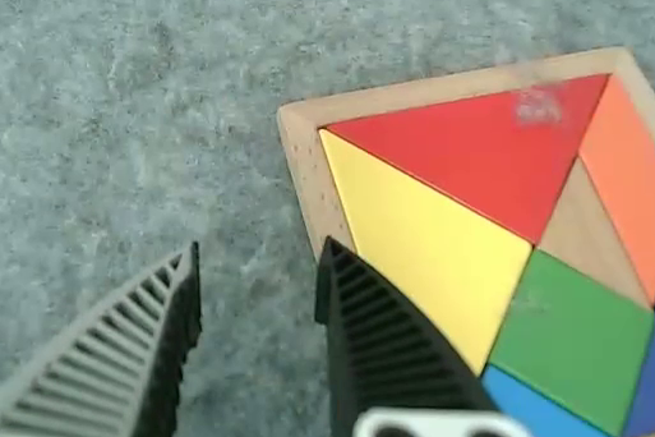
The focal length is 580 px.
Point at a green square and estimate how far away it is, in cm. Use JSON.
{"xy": [572, 335], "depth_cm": 15.2}
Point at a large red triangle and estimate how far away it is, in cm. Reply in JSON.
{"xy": [470, 142], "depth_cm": 17.2}
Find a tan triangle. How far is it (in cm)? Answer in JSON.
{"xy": [587, 233], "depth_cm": 16.8}
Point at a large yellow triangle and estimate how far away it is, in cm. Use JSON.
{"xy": [432, 239], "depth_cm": 16.0}
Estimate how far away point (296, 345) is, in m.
0.155
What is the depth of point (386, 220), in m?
0.162
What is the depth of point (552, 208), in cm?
16.5
